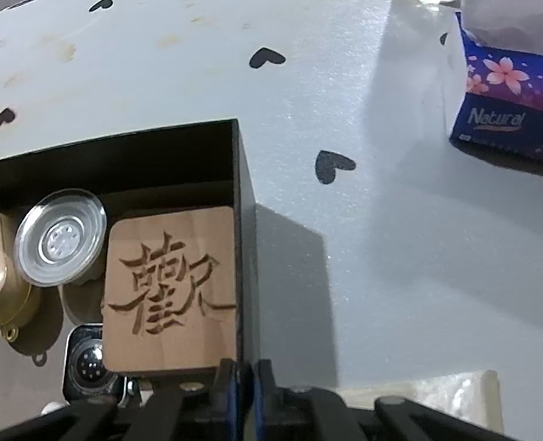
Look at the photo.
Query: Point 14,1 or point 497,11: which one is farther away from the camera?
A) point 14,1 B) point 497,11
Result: A)
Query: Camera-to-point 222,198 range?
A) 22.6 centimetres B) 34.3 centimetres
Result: A)
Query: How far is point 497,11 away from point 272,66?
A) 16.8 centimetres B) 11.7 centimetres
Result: A)
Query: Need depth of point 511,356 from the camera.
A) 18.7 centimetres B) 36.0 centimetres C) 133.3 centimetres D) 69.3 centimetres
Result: A)
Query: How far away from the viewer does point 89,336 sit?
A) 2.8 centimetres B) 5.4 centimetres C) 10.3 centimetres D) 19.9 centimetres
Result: D)
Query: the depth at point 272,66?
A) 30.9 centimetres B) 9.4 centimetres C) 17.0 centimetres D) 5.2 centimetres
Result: A)
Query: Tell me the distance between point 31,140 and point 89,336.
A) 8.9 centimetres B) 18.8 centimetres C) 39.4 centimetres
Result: B)
